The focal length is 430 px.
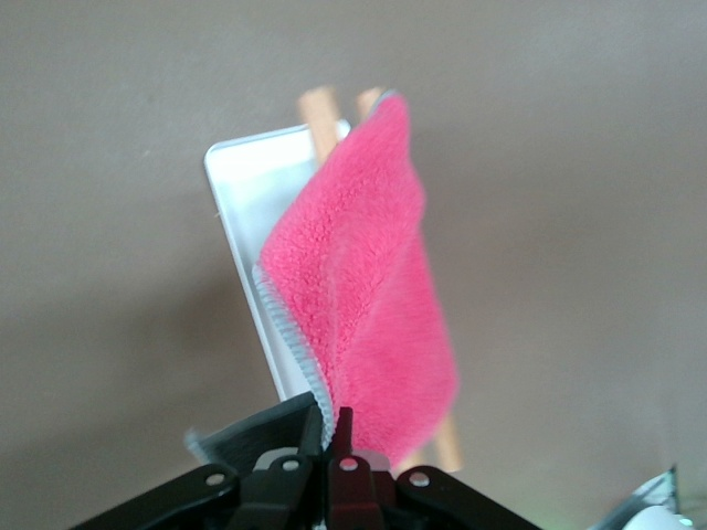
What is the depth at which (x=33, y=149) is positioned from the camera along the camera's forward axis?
24.2 centimetres

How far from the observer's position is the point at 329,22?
309 millimetres

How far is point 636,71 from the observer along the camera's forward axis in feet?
1.508

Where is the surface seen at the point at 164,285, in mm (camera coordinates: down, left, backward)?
(10, 126, -279)

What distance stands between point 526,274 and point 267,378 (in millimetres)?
267

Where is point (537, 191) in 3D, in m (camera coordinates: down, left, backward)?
(-0.076, -0.176, -0.416)

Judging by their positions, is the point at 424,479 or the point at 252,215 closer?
the point at 424,479

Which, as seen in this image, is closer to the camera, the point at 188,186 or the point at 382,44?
the point at 188,186

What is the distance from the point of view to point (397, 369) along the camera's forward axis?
7.80 inches

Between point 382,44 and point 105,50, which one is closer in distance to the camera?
point 105,50

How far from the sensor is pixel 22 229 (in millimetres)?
244

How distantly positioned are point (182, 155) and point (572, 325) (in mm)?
415

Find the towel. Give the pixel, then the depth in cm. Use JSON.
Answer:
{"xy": [359, 287], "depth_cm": 18.2}

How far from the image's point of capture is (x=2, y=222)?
24.0 centimetres

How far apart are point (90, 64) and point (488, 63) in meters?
0.306

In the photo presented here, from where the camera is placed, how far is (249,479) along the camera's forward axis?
0.368 feet

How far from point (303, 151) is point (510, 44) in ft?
0.739

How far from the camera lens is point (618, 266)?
48.3 cm
